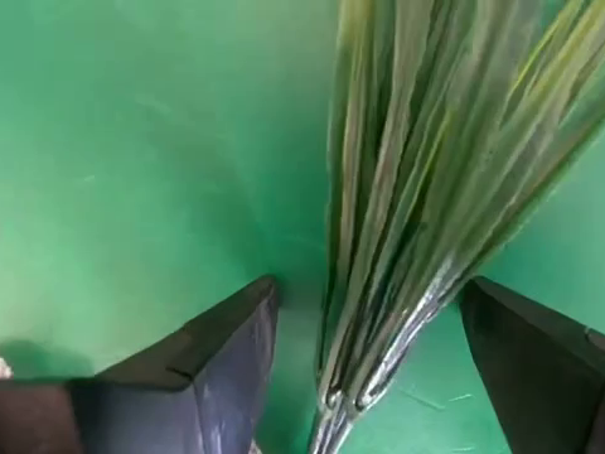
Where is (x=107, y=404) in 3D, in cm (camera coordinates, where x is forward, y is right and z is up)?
(3.6, -1.6, -1.5)

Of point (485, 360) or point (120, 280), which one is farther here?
point (120, 280)

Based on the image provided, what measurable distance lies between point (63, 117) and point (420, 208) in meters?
0.089

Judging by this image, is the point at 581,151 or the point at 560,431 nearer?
the point at 560,431

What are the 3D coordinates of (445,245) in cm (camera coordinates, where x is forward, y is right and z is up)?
(9.1, 3.3, -0.4)

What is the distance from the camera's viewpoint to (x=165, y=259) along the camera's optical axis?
111 mm

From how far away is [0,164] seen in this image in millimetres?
110

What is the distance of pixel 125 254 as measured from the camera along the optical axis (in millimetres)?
112

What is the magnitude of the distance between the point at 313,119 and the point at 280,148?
0.011 m

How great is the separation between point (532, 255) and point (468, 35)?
2.14 inches

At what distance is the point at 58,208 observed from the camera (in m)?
0.111

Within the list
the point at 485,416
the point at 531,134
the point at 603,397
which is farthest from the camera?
the point at 485,416

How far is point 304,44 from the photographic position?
0.307 feet

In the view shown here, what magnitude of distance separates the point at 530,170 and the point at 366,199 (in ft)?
0.122

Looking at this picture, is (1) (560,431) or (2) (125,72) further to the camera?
(2) (125,72)

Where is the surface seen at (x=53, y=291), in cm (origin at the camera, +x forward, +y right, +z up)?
(11.8, -6.8, -1.8)

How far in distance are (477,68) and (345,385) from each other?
80 millimetres

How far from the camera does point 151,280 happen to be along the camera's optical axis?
113 millimetres

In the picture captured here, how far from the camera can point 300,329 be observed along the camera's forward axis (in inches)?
4.37

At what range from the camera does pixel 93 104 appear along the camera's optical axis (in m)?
0.102

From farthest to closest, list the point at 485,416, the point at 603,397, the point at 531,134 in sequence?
1. the point at 485,416
2. the point at 531,134
3. the point at 603,397

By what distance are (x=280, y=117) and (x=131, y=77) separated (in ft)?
0.119

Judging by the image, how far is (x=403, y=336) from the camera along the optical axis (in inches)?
3.83
